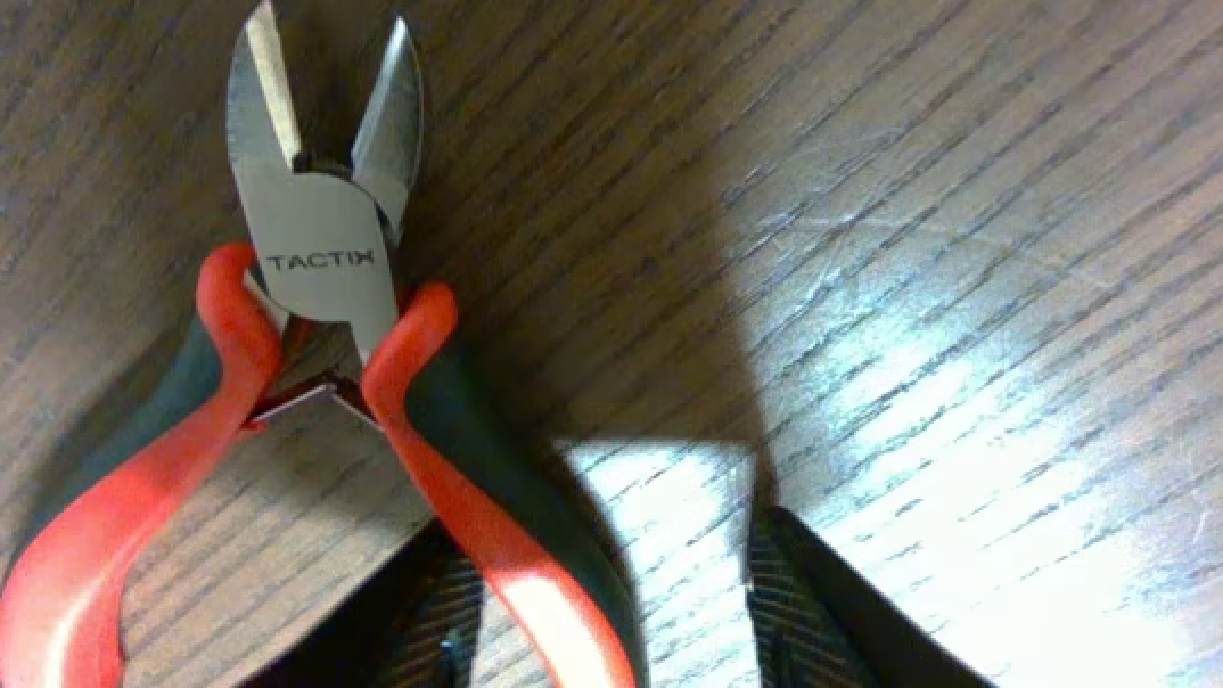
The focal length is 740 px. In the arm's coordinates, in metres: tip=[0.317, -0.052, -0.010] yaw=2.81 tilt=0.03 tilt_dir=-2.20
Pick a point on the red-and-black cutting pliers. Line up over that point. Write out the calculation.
Red-and-black cutting pliers: at (324, 210)
Spot straight below the gripper: (602, 570)
Offset right in the image ≈ -0.026 m
Offset up in the image ≈ 0.050 m
Image right, in the arm's axes = (cos(yaw), sin(yaw)) = (cos(2.81), sin(2.81)) = (-0.946, 0.326)
Image up, in the arm's axes = (-sin(yaw), cos(yaw)) = (-0.326, -0.946)
Move = offset right * image right + offset up * image up = -0.026 * (-0.946, 0.326) + 0.050 * (-0.326, -0.946) = (0.008, -0.056) m
Target = tip + move = (0.317, -0.052) + (0.008, -0.056) = (0.325, -0.108) m
Length of the move = sqrt(0.008^2 + (-0.056)^2) = 0.057 m
Lined up to begin with (within 0.02 m)? 0.057 >= 0.02, so no
